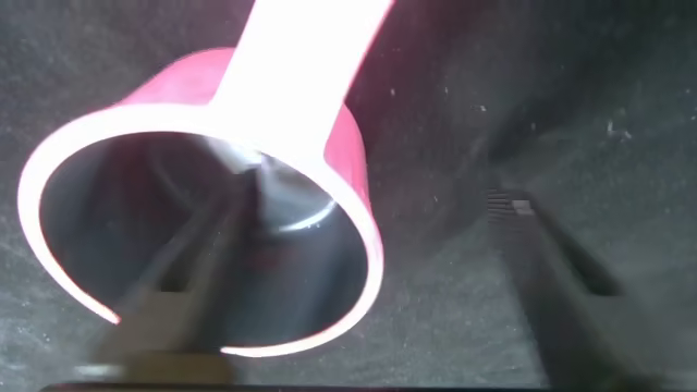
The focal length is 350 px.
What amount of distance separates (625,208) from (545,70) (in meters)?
0.076

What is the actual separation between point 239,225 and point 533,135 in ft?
0.337

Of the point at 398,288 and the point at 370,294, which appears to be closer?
the point at 370,294

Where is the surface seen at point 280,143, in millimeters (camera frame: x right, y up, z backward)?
(-12, 11, -67)

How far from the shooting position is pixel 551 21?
0.328 feet

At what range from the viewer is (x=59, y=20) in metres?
0.103

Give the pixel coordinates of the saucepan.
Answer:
(354, 147)

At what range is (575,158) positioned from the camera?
0.128 m

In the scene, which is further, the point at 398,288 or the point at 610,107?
the point at 398,288

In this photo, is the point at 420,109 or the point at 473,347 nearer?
the point at 420,109

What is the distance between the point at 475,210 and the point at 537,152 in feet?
0.106

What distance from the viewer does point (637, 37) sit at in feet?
0.334

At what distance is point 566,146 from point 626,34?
0.123 ft

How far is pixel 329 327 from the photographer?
106 mm

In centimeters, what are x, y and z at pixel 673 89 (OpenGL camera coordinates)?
(10.4, 3.5, -11.1)

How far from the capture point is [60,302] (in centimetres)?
19.8

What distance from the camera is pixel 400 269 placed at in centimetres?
17.1

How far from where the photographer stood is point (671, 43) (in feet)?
0.335
